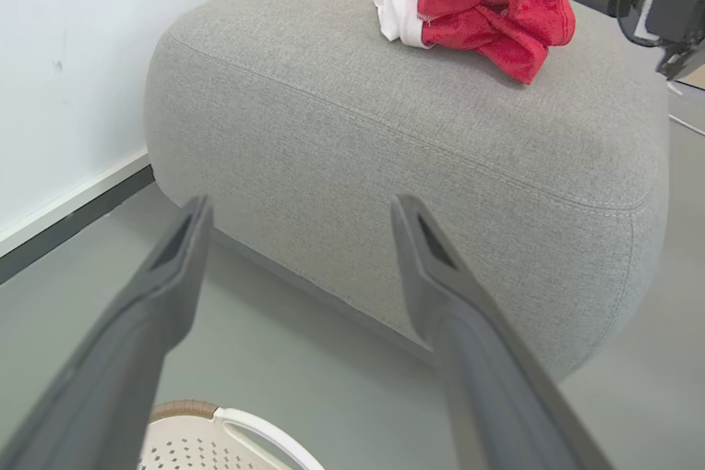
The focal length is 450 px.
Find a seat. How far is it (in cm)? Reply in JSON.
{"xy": [410, 138], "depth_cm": 38.8}
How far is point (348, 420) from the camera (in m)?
0.509
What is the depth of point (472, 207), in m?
0.371
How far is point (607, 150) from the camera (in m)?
0.364
